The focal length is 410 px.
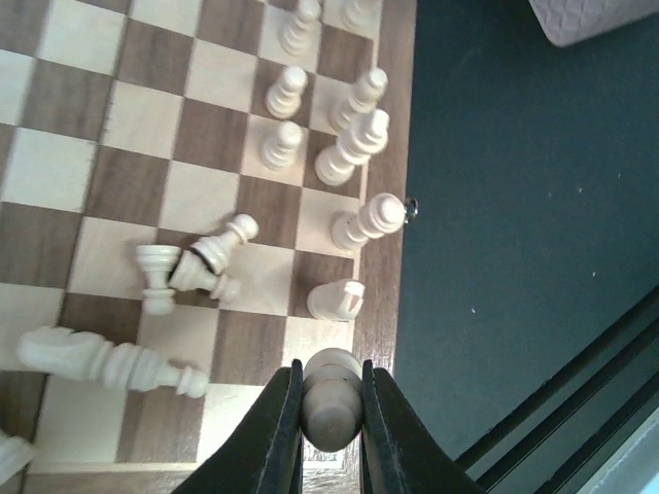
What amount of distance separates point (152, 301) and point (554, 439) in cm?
24.6

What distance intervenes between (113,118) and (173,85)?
3.0cm

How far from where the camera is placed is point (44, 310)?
15.1 cm

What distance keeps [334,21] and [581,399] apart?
275 millimetres

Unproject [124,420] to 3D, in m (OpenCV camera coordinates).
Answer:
(-0.080, 0.066, 0.154)

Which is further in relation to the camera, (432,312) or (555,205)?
(555,205)

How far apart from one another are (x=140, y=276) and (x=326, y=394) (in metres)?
0.118

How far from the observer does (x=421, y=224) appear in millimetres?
240

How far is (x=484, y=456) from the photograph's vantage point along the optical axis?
0.229 metres

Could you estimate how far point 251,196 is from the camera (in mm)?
184

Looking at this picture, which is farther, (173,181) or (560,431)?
(560,431)

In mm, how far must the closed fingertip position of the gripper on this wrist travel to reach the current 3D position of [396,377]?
134

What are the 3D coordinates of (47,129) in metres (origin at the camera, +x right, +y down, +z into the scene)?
(-0.114, -0.048, 0.161)

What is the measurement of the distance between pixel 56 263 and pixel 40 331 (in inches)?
1.06

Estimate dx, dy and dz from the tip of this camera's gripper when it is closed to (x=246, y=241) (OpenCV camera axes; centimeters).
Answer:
(-3.6, -3.7, 7.6)

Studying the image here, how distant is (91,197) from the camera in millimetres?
162

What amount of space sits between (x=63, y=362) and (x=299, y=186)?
0.384ft

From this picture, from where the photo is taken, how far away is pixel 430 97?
257 mm

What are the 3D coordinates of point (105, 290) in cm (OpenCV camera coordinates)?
(-8.9, 1.6, 15.9)

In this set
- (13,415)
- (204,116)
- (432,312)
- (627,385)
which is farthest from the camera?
(627,385)

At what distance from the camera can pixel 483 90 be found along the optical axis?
27.3 centimetres

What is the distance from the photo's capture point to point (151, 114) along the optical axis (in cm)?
17.5

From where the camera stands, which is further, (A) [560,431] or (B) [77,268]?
(A) [560,431]

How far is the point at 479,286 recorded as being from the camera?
247 mm

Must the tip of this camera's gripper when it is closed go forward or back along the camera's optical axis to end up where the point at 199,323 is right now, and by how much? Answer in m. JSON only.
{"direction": "forward", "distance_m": 0.073}

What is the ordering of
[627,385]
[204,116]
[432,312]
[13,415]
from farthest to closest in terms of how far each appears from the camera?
1. [627,385]
2. [432,312]
3. [204,116]
4. [13,415]

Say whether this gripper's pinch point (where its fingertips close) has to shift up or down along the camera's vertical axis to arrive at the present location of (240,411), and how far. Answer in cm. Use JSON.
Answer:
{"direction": "down", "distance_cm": 3.5}
